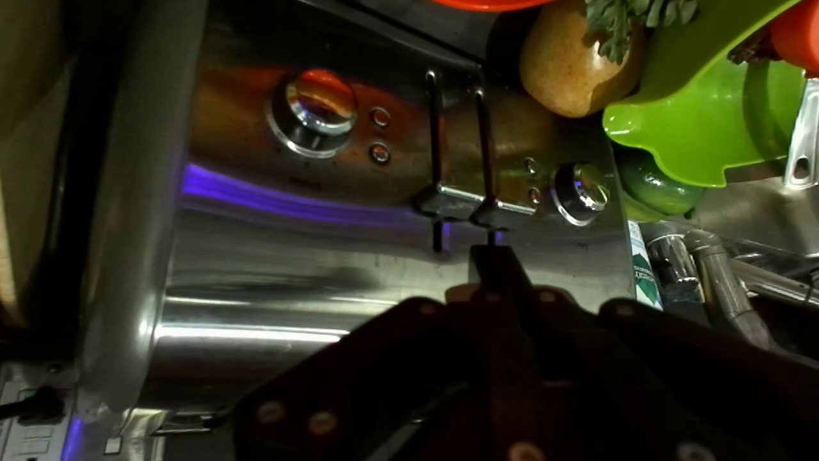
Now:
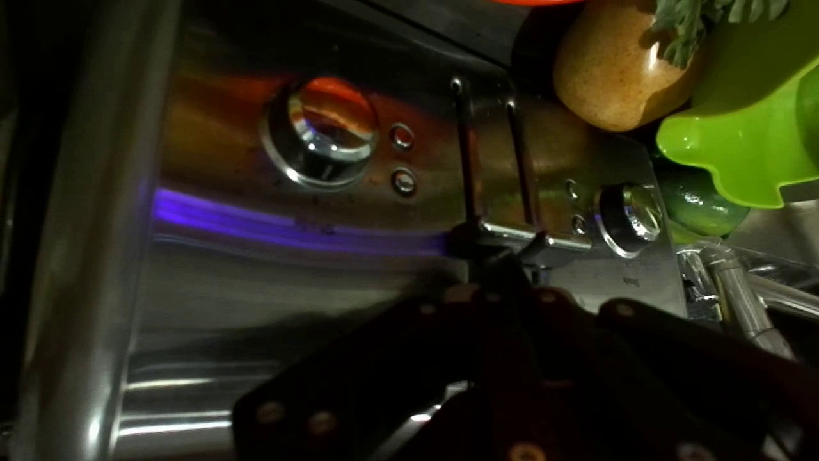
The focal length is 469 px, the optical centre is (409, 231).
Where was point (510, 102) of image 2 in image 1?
[479, 91]
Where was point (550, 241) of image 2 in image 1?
[499, 203]
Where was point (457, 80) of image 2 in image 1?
[431, 73]
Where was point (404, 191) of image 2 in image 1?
[379, 161]
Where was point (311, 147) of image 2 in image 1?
[304, 123]
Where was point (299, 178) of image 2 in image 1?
[295, 147]
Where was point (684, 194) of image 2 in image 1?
[643, 176]
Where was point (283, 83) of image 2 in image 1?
[283, 73]
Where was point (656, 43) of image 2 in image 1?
[596, 42]
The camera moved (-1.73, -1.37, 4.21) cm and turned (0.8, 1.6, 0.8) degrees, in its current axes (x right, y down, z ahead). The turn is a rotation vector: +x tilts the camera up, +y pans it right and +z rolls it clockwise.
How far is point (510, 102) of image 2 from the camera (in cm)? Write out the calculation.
In image 1: (479, 91)
Lens distortion: small
With the camera's turn undone = (479, 91) rotated by (-0.8, -1.6, -0.8) degrees = (464, 98)
Shift in x = 464 − 510 = -46 px
Pixels from centre = 464 − 409 = 55 px
Depth = (focal length × move right − pixels from centre × move ahead) ÷ shift = (469 × (-1.73) − 55 × 4.21) ÷ (-46) = (-811.37 − 231.55) ÷ (-46) = -1042.92 ÷ (-46) = 22.7 cm
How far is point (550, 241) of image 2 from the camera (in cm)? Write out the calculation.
In image 1: (499, 203)
Lens distortion: small
With the camera's turn undone = (499, 203) rotated by (-0.8, -1.6, -0.8) degrees = (485, 209)
Shift in x = 485 − 550 = -65 px
Pixels from centre = 485 − 409 = 76 px
Depth = (focal length × move right − pixels from centre × move ahead) ÷ shift = (469 × (-1.73) − 76 × 4.21) ÷ (-65) = (-811.37 − 319.96) ÷ (-65) = -1131.33 ÷ (-65) = 17.4 cm
